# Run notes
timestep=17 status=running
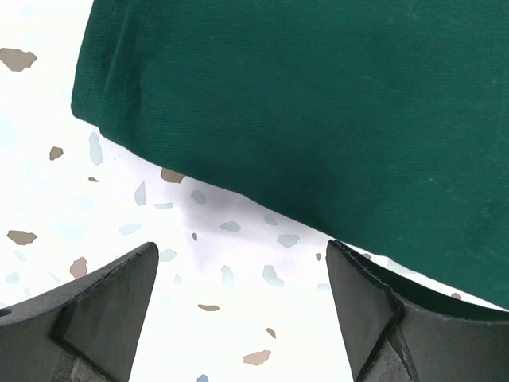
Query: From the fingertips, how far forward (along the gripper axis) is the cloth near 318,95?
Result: 1.8 inches
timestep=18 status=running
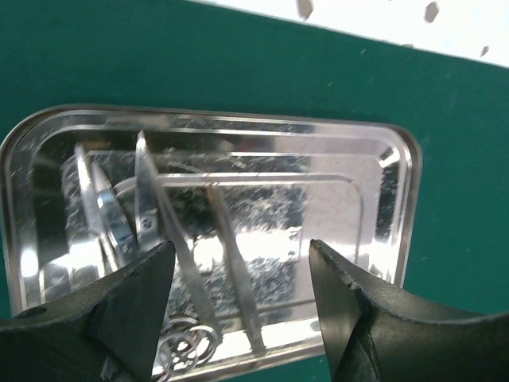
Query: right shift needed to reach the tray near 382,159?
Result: Yep
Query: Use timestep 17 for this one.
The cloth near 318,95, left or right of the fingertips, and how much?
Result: Right: 1.4 inches
